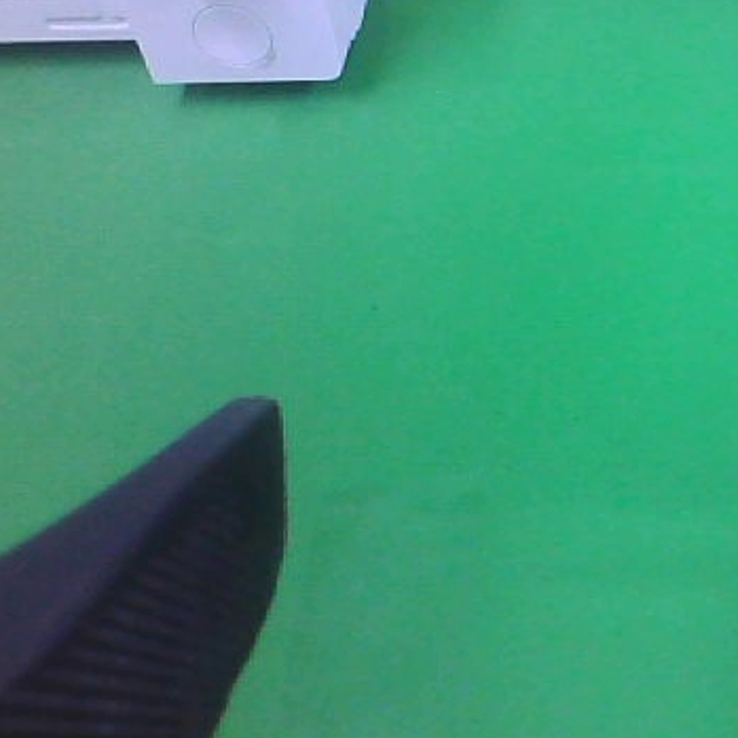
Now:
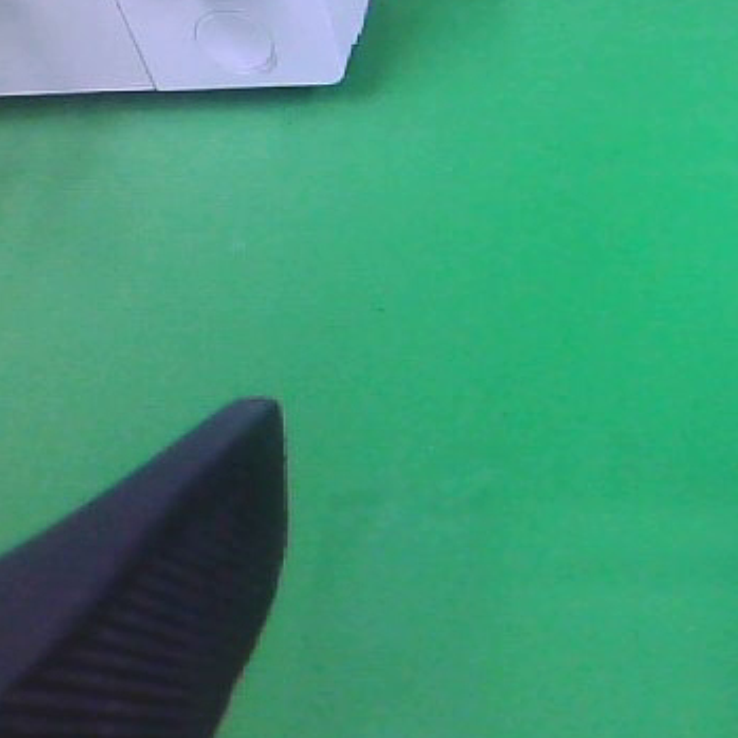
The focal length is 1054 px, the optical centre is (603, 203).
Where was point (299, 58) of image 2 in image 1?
[297, 53]
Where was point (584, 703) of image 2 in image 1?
[578, 705]
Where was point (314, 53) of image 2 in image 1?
[312, 49]
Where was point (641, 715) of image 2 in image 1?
[635, 718]
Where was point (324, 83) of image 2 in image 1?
[323, 79]
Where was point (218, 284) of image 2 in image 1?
[215, 280]
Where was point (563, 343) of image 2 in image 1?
[560, 344]
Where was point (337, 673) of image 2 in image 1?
[330, 672]
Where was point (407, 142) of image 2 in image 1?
[405, 140]
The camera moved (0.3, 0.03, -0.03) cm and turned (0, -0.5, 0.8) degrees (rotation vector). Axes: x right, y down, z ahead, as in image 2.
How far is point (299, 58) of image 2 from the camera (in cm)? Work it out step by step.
In image 1: (297, 53)
Lens distortion: small
With the camera's turn undone = (297, 53) rotated by (0, 0.5, -0.8) degrees = (305, 58)
Shift in x = 305 - 299 = 6 px, too small to triangulate
Depth ≈ 50.2 cm
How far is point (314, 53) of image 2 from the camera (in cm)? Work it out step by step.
In image 1: (312, 49)
Lens distortion: small
With the camera's turn undone = (312, 49) rotated by (0, 0.5, -0.8) degrees = (320, 53)
Shift in x = 320 - 314 = 6 px, too small to triangulate
Depth ≈ 50.1 cm
